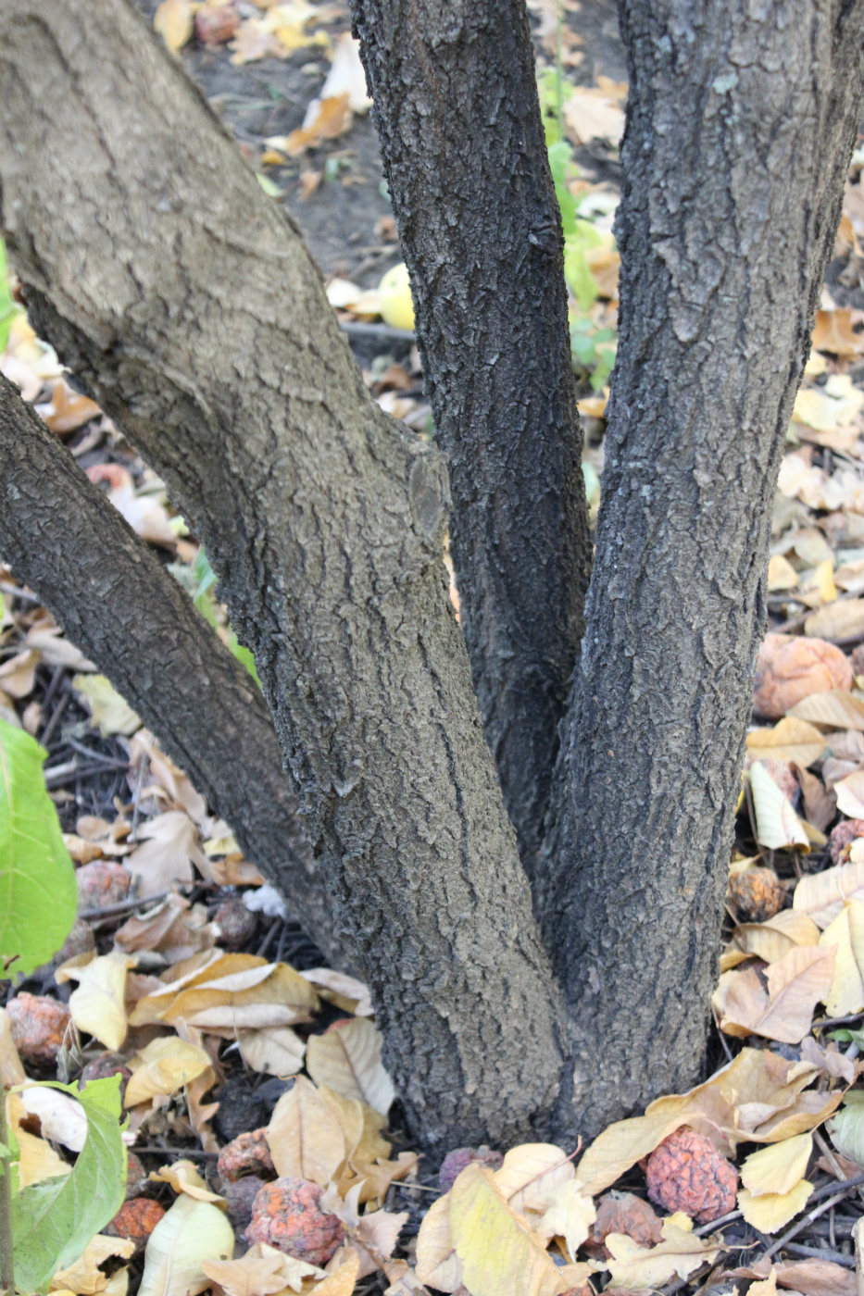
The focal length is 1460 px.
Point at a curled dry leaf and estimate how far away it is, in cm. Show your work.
Position in the image: (779, 997)
Edge pixels: (720, 1023), (833, 968)
Span in the image = √((833 − 720)² + (1023 − 968)²) = 126 px
Real span ≈ 5.7 cm
Distance = focal length × real span / span in the image = 1460 × 5.7 / 126 = 66.0 cm
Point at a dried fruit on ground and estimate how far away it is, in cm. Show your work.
Position in the image: (294, 1221)
Edge pixels: (256, 1196), (336, 1247)
Span in the image = √((336 − 256)² + (1247 − 1196)²) = 95 px
Real span ≈ 3.9 cm
Distance = focal length × real span / span in the image = 1460 × 3.9 / 95 = 59.9 cm
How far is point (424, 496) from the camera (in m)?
0.490
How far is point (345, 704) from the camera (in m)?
0.515
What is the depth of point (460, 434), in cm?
61.6
